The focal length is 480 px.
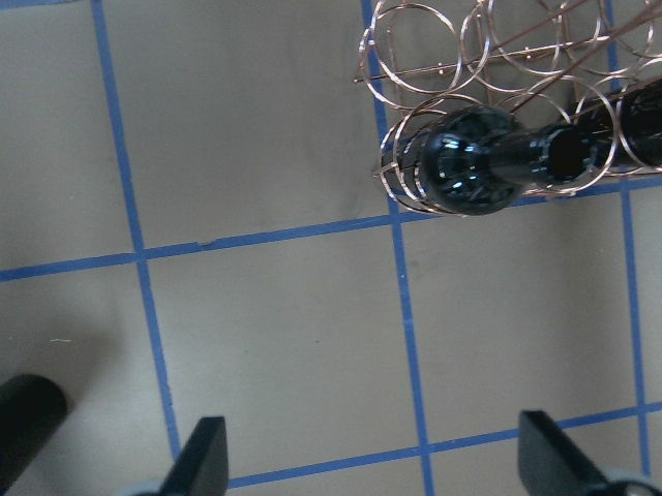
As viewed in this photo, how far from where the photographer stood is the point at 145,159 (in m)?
0.440

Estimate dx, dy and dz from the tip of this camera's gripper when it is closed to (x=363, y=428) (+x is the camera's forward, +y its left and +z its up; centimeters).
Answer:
(32.3, -1.6, -12.5)

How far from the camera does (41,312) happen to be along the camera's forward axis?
44.5 centimetres

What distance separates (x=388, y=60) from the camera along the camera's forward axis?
450 mm

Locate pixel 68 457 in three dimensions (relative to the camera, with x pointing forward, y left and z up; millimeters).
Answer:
(461, 260, -206)

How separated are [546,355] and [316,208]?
0.925ft

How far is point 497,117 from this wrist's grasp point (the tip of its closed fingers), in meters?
0.214

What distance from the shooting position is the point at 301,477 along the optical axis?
0.482 m

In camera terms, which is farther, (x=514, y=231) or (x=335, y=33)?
(x=514, y=231)

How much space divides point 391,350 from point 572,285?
197mm

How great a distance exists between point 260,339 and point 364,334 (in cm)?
10.2

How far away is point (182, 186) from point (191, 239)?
5.0 centimetres

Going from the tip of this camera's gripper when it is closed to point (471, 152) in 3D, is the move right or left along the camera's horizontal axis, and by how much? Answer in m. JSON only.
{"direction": "right", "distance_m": 0.069}

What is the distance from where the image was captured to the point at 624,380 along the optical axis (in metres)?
0.503

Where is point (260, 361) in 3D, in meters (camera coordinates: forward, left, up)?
(0.467, 0.075, -0.114)

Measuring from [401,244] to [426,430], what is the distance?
0.635ft

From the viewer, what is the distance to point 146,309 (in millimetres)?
453

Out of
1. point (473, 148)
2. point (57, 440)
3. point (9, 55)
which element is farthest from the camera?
point (57, 440)

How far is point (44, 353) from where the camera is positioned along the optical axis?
449 millimetres

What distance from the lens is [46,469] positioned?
46.0 cm

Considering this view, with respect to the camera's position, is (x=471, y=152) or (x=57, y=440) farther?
(x=57, y=440)

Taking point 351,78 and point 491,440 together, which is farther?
point 491,440

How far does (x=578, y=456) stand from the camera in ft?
0.382

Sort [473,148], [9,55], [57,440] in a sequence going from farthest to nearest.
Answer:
[57,440]
[9,55]
[473,148]

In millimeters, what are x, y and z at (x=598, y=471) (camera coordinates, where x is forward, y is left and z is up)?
(113, -62, -54)

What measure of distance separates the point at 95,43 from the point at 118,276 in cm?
21.1

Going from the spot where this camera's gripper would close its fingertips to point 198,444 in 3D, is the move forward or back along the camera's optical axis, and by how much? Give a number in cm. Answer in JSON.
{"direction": "back", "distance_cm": 3.4}
